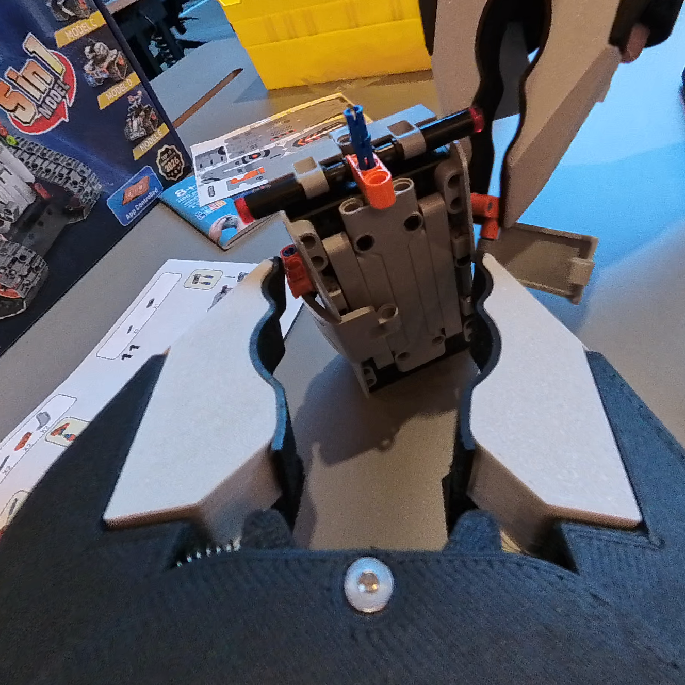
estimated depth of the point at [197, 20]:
3830 mm
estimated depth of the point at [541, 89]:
120 mm
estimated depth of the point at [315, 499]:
181 mm
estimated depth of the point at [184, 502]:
69 mm
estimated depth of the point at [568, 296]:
142 mm
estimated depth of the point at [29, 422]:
247 mm
